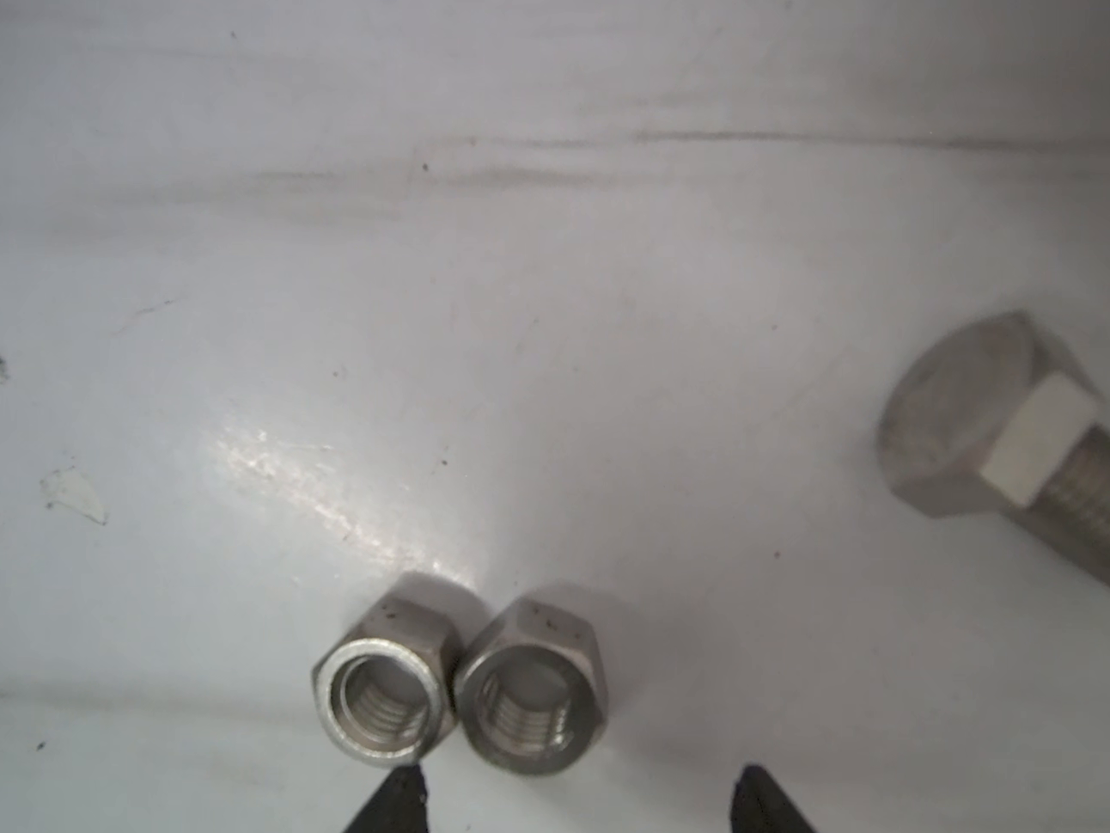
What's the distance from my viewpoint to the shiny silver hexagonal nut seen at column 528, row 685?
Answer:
Roughly 4.0 inches.
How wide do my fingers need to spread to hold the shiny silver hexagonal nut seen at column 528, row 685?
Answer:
Roughly 1.0 inches.
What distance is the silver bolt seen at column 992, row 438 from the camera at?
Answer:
Roughly 2.7 inches.
